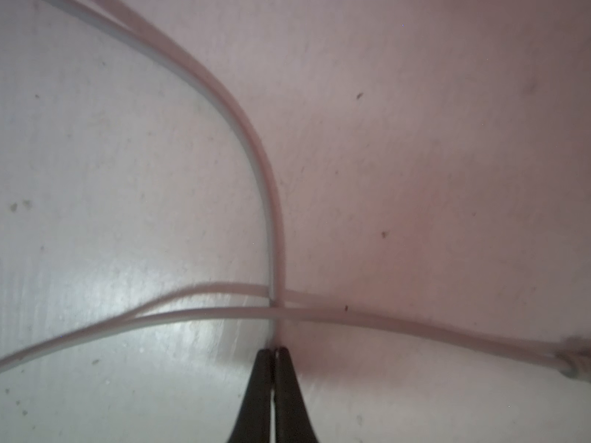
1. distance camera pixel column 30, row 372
Pixel column 30, row 372 sits about 9.4 centimeters away.
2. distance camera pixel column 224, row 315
Pixel column 224, row 315 sits about 9.3 centimeters away.
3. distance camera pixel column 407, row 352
Pixel column 407, row 352 sits about 9.9 centimeters away.
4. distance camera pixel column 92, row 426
Pixel column 92, row 426 sits about 10.0 centimeters away.
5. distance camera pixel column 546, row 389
Pixel column 546, row 389 sits about 10.5 centimeters away.
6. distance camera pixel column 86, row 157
Pixel column 86, row 157 sits about 7.9 centimeters away.
